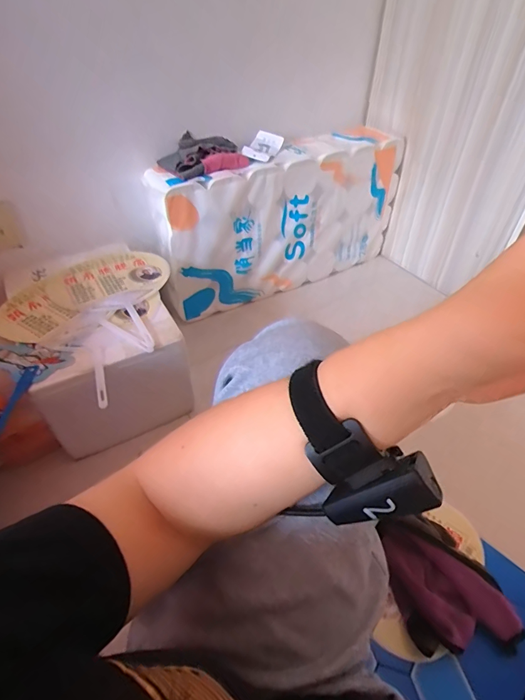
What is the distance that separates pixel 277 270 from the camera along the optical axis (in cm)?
99.6

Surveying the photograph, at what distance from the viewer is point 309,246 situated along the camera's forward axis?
100.1cm

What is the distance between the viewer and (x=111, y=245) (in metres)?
0.884

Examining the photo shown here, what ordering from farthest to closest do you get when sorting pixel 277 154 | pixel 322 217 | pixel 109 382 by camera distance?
pixel 322 217 > pixel 277 154 > pixel 109 382

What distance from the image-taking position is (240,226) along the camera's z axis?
86.3 centimetres

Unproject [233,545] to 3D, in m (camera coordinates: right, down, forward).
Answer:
(-0.022, 0.150, 0.302)

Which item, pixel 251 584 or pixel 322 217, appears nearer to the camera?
pixel 251 584

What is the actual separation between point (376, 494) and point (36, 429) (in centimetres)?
63.1

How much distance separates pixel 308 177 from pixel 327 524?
78.0 centimetres

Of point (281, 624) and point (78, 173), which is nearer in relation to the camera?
point (281, 624)

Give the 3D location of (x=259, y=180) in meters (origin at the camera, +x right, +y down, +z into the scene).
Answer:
(-0.007, -0.357, 0.823)

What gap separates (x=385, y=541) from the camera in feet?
1.938

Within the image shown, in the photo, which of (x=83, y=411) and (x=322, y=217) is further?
(x=322, y=217)

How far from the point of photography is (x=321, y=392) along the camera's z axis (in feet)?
0.733

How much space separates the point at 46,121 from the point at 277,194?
1.555 ft

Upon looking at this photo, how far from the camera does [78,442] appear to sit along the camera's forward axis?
67.4cm

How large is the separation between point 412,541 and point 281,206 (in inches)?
27.83

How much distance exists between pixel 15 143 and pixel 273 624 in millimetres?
570

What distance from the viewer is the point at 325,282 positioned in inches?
43.51

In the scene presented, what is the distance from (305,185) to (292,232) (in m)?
0.111

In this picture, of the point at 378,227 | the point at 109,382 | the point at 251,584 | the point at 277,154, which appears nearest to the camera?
the point at 251,584

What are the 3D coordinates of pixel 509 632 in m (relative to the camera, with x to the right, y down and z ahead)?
(0.310, 0.354, 0.492)

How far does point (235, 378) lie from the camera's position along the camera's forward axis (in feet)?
1.081
